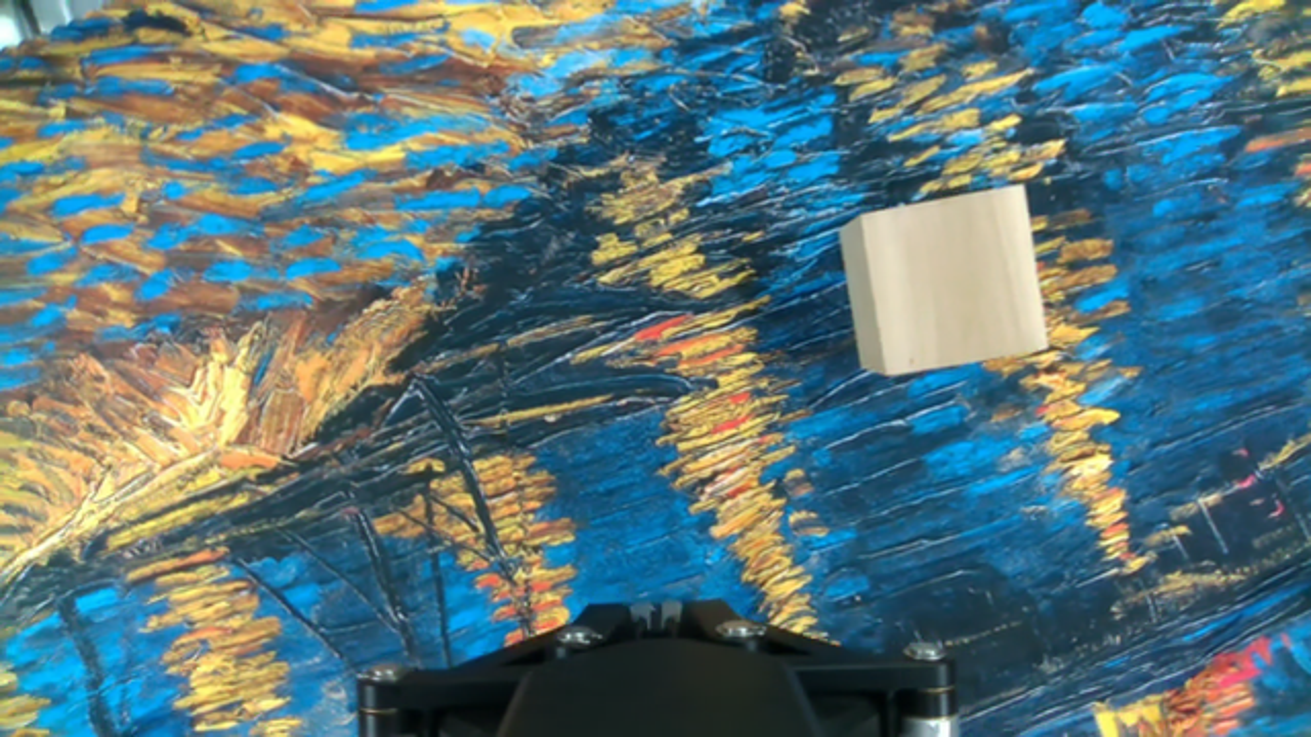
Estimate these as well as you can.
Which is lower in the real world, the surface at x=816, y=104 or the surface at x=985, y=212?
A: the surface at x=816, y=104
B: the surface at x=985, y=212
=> A
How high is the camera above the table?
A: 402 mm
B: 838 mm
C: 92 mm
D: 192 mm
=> A
